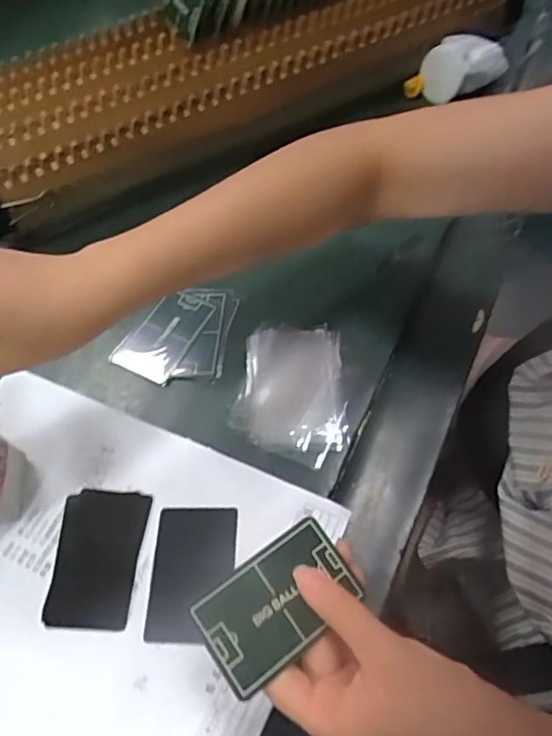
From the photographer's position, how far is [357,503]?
1.291ft

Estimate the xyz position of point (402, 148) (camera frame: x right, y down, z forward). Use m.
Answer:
(0.082, -0.142, 0.369)

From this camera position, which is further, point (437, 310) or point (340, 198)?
point (437, 310)

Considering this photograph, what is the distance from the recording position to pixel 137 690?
0.339 meters

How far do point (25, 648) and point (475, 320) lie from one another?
400 millimetres

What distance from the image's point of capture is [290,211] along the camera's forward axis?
14.58 inches

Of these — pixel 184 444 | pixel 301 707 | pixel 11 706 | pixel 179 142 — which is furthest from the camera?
pixel 179 142

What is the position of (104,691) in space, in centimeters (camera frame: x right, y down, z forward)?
(-10.2, 19.2, 34.0)

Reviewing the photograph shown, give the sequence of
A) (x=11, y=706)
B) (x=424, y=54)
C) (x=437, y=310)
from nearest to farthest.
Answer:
(x=11, y=706)
(x=437, y=310)
(x=424, y=54)

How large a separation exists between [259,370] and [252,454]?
7.0cm

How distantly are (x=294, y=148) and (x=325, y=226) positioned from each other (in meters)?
0.058

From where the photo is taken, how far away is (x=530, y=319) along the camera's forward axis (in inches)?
20.34

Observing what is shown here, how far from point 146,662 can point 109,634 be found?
0.031 metres

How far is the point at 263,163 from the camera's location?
38.1 centimetres

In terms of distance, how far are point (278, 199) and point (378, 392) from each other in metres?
0.163

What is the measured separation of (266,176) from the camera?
14.68 inches

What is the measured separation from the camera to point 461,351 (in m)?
0.455

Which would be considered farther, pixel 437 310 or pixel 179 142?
pixel 179 142

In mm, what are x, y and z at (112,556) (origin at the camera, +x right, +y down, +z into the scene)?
(-110, 127, 385)

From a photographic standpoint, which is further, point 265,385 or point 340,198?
point 265,385

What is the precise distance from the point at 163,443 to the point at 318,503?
123 millimetres

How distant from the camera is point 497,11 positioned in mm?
590

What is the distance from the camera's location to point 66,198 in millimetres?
518
